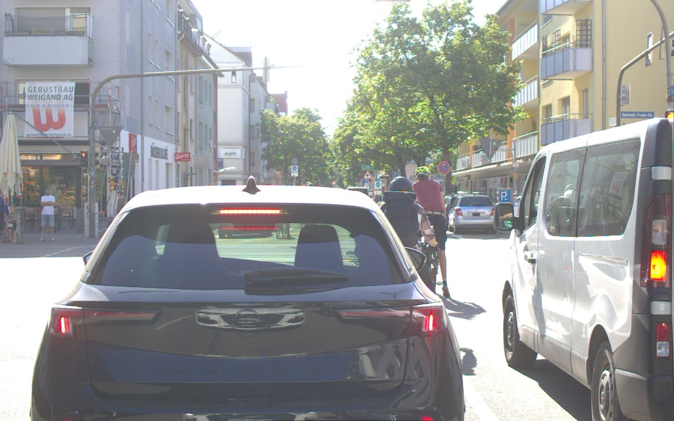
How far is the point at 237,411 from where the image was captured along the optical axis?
14.9ft

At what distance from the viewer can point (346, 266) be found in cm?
479

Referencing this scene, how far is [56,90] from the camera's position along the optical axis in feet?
146

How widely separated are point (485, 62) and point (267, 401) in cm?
4966

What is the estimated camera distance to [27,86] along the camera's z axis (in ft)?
154

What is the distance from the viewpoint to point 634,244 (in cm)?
660

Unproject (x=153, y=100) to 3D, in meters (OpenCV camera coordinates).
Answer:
(-7.81, -4.53, 51.80)

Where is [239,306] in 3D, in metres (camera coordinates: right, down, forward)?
(-0.36, 0.38, 4.54)

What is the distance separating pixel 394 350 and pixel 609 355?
10.0 ft

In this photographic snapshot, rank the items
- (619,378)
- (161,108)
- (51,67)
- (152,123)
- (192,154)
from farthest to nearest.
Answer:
(192,154), (161,108), (152,123), (51,67), (619,378)

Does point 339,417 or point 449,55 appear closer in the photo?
point 339,417

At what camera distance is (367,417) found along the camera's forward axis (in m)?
4.49

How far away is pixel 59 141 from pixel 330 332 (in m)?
43.6

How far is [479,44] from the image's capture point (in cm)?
5329

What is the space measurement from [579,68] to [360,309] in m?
44.2

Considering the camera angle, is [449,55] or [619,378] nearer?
[619,378]

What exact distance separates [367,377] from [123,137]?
36.2 metres

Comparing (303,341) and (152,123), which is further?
(152,123)

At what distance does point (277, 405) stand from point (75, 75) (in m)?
44.0

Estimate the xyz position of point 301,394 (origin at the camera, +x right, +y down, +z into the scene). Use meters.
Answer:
(-0.13, 0.71, 4.54)

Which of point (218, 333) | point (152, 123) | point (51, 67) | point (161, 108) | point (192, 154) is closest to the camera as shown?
point (218, 333)

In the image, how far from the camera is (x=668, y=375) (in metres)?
6.13

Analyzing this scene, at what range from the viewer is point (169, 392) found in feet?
14.5
